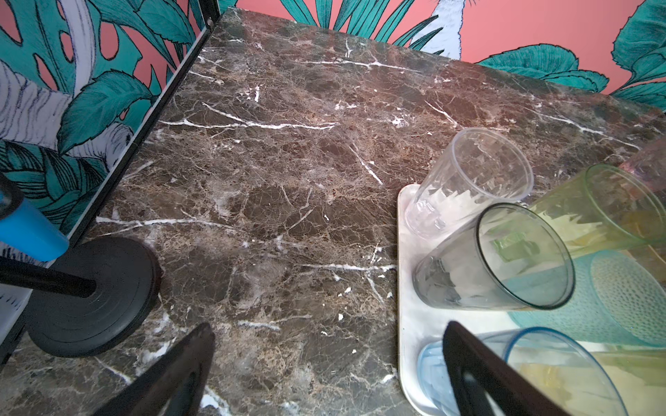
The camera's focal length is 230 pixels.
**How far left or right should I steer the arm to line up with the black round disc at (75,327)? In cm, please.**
Left 24.7cm

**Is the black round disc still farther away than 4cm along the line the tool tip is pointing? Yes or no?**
Yes

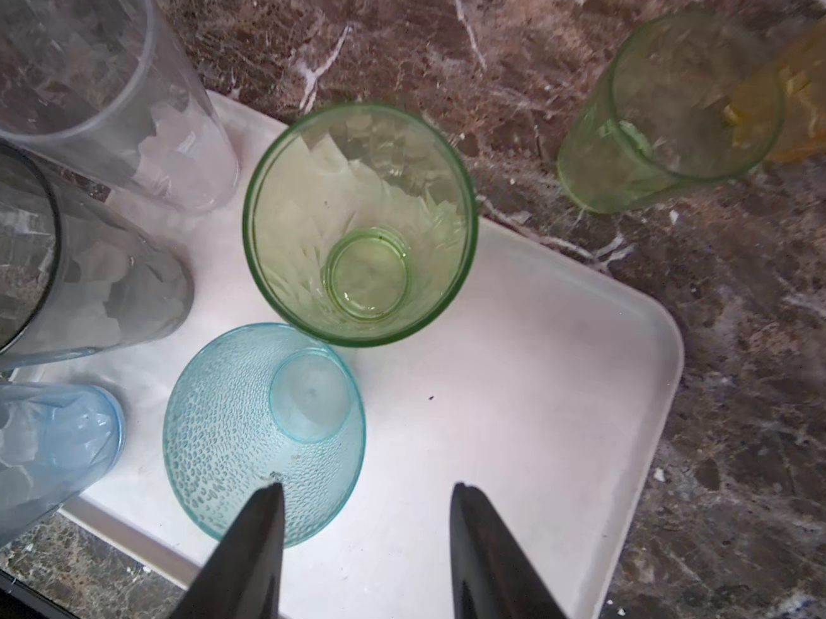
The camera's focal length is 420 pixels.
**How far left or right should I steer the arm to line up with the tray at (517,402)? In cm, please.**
Right 9.7cm

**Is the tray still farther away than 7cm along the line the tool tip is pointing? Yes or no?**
Yes

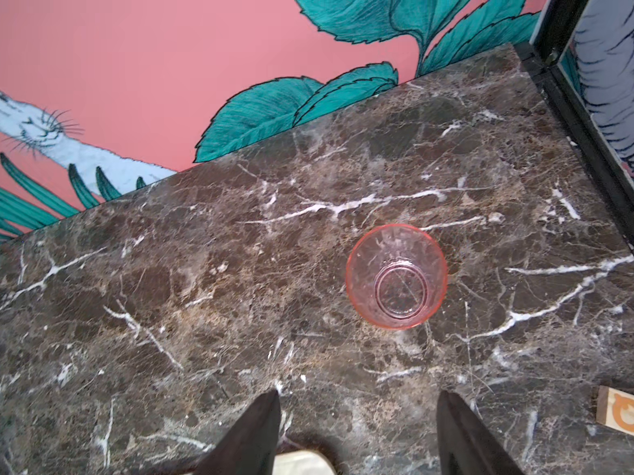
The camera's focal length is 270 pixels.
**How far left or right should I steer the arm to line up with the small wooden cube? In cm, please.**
Right 22.3cm

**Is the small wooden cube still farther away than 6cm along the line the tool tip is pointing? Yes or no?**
Yes

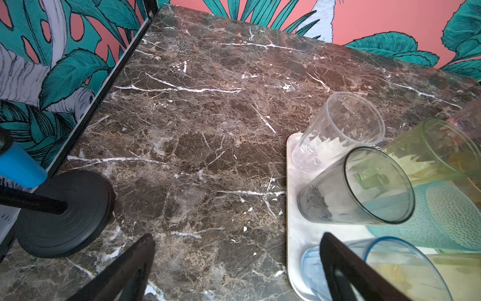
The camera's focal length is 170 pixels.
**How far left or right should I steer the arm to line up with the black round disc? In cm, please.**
Left 25.0cm

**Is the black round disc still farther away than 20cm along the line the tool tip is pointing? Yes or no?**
No

